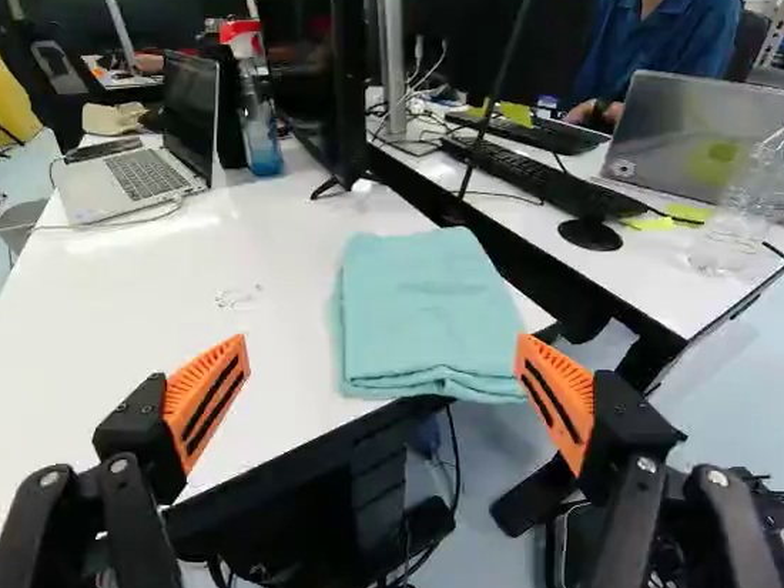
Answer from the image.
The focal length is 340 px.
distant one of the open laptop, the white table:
the open laptop
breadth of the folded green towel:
21.4 cm
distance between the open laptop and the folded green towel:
61.4 cm
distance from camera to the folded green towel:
38.6 cm
